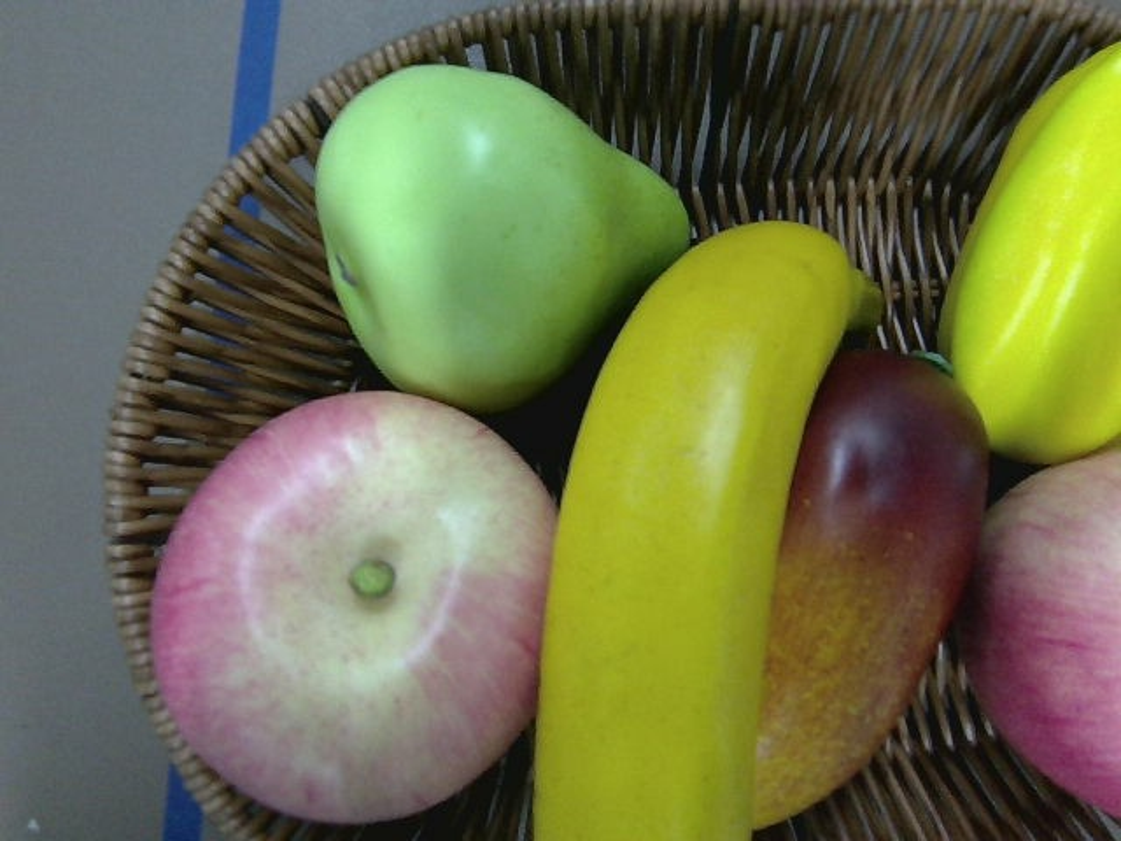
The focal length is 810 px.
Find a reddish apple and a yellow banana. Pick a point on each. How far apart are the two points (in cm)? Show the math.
Reddish apple: pixel (347, 600), depth: about 13.9 cm
Yellow banana: pixel (697, 407), depth: about 14.0 cm
Gap in the image plane: about 6.9 cm
Depth gap = 14.0 - 13.9 = 0.1 cm
Total distance = sqrt(gap in the image plane^2 + depth gap^2) = sqrt(6.9^2 + 0.1^2) = 6.9 cm
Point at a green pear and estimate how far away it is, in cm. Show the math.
Position in the image: (493, 232)
Opposite edges: (349, 102), (589, 342)
Span in pixels = sqrt((589 - 349)^2 + (342 - 102)^2) = 339 px
Real span: about 6.8 cm
Depth = focal length * real span / span in pixels = 810 * 6.8 / 339 = 16.2 cm
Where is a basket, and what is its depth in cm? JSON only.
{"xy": [853, 118], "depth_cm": 21.1}
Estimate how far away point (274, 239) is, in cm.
19.0
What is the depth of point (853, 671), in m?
0.159
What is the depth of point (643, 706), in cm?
13.4
